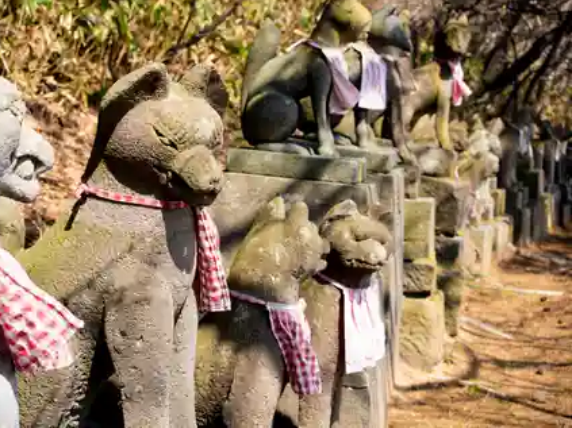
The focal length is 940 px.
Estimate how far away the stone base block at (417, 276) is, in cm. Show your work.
Edge pixels: (419, 259), (419, 293)
Physical size ≈ 21.2 cm
Size in pixels = 293 − 259 = 34 px
Distance from the camera = focal length × physical size ÷ size in pixels = 940 × 21.2 ÷ 34 = 586.1 cm
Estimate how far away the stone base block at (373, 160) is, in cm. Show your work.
Edge pixels: (340, 155), (398, 157)
Physical size ≈ 28.5 cm
Size in pixels = √((398 − 340)² + (157 − 155)²) = 58 px
Distance from the camera = focal length × physical size ÷ size in pixels = 940 × 28.5 ÷ 58 = 461.9 cm
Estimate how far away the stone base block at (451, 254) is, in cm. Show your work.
Edge pixels: (449, 236), (449, 269)
Physical size ≈ 23.5 cm
Size in pixels = 269 − 236 = 33 px
Distance from the camera = focal length × physical size ÷ size in pixels = 940 × 23.5 ÷ 33 = 669.4 cm
